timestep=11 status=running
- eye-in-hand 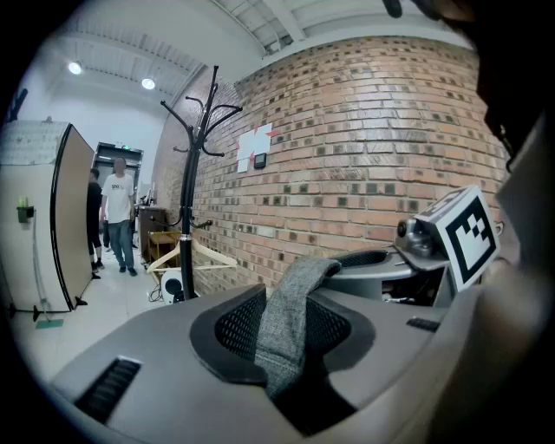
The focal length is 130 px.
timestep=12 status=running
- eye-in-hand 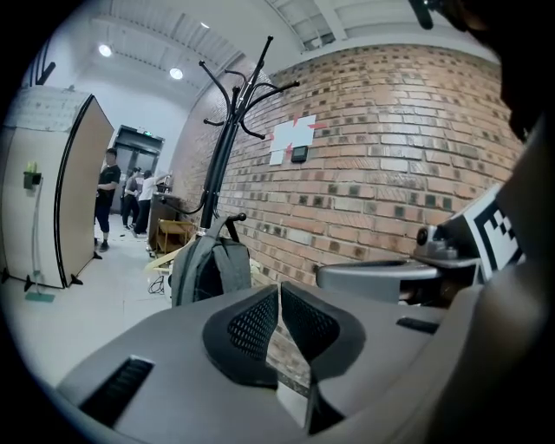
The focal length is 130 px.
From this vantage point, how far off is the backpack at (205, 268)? The distance between the lens and the backpack at (205, 268) is 0.236 m.
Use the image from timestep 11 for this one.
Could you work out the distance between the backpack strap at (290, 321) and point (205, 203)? Going straight from the backpack strap at (290, 321) to point (205, 203) covers 1.217 m.
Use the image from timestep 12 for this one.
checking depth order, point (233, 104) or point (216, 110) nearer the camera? Comparing point (233, 104) with point (216, 110), the nearer to the camera is point (233, 104).
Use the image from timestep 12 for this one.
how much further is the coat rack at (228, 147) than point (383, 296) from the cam Compared with point (383, 296), the coat rack at (228, 147) is farther from the lens by 0.289 m.
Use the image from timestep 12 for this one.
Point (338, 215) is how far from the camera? Point (338, 215) has a depth from the camera of 0.505 m.
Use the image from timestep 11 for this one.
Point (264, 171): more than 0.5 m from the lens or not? Yes
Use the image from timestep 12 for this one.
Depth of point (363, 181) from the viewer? From the lens, point (363, 181) is about 0.455 m away.
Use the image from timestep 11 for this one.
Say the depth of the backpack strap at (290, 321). In camera coordinates, the backpack strap at (290, 321) has a depth of 0.089 m.
